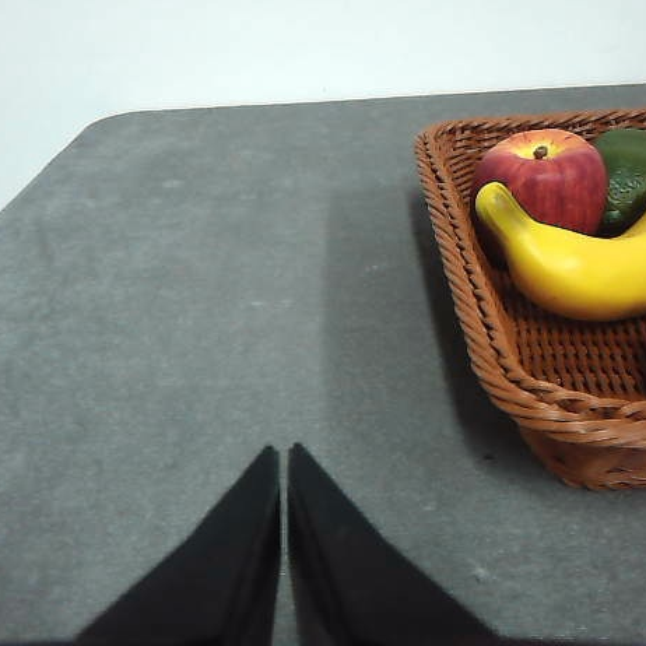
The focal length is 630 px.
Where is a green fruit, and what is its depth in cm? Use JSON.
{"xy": [639, 160], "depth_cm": 35.7}
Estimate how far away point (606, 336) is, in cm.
31.1
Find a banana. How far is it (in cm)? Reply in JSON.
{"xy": [579, 276], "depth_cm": 28.4}
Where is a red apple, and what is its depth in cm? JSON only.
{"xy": [551, 169], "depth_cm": 32.1}
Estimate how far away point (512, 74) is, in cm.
68.6
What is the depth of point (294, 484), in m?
0.10
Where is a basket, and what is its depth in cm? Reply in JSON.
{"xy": [642, 446], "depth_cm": 19.6}
